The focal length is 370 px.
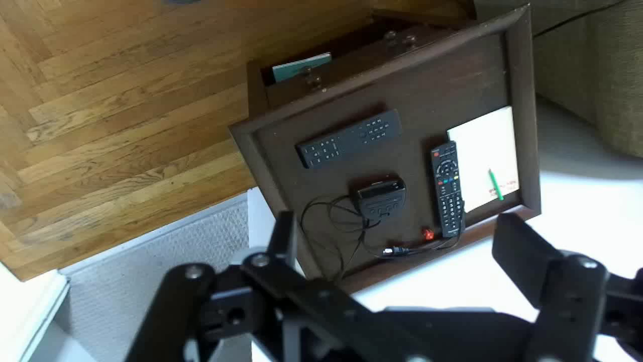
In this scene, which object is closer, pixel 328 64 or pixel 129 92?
pixel 328 64

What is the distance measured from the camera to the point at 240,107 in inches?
49.01

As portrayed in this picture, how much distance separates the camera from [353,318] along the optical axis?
84 mm

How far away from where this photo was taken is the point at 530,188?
0.741 metres

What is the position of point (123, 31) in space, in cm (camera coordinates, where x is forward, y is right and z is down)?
(108.7, -59.1, -44.4)

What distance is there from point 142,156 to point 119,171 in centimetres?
9.9

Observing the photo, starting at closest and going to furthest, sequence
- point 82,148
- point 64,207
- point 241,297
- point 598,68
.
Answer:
point 241,297 < point 598,68 < point 82,148 < point 64,207

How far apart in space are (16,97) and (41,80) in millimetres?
96

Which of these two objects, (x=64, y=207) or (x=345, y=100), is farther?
(x=64, y=207)

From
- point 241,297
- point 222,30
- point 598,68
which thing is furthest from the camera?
point 222,30

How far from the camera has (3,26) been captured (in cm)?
102.9

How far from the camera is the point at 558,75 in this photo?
953 mm

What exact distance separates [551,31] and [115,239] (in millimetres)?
1538

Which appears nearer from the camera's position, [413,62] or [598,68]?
[413,62]

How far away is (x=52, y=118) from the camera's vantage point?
115.9 cm

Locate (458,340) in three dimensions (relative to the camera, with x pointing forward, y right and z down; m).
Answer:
(0.086, 0.031, 0.037)

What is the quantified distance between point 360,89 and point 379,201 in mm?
200

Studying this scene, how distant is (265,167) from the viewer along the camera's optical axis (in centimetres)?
62.1

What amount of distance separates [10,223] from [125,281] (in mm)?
430

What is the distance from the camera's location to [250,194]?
135.4 centimetres

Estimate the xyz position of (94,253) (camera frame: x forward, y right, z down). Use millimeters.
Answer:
(1395, -866, 267)

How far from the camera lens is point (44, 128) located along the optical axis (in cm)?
116.8

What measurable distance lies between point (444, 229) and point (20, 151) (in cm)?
131.1
